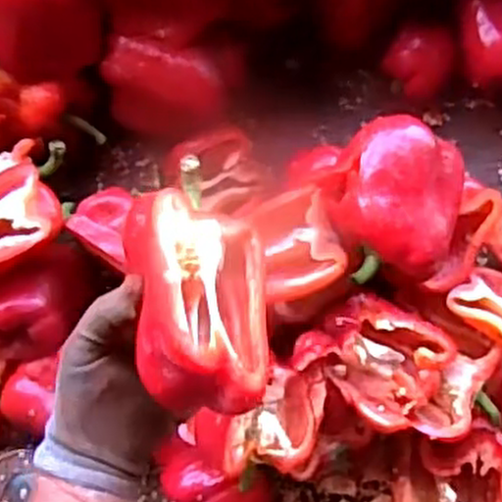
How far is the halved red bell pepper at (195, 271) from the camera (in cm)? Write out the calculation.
Opposite edges: (190, 157), (205, 408)
Real span ~ 14.0 cm
Span in the image = sqrt((205 - 190)**2 + (408 - 157)**2) = 251 px
Focal length ~ 780 px
Distance = focal length * real span / span in the image = 780 * 14.0 / 251 = 43.5 cm
